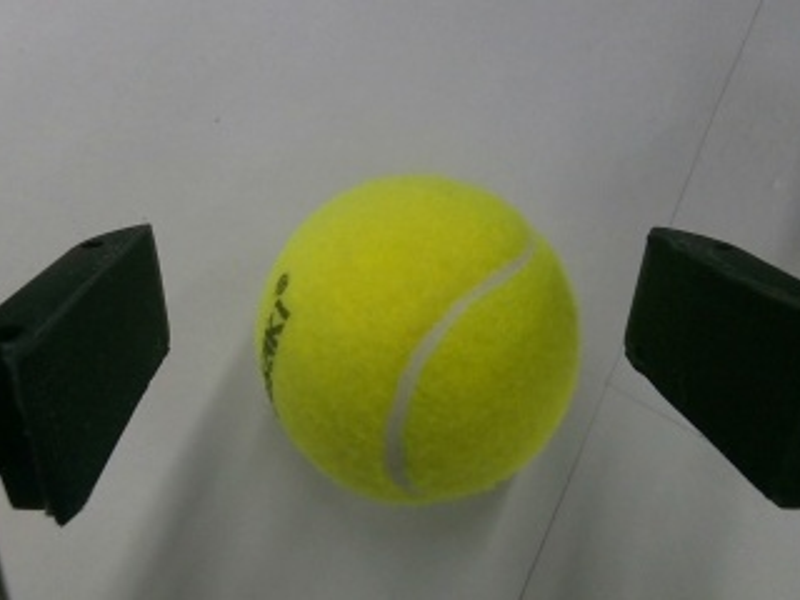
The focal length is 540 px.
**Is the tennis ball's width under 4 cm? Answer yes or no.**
No.

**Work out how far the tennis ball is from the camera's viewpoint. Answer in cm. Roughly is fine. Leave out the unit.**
8

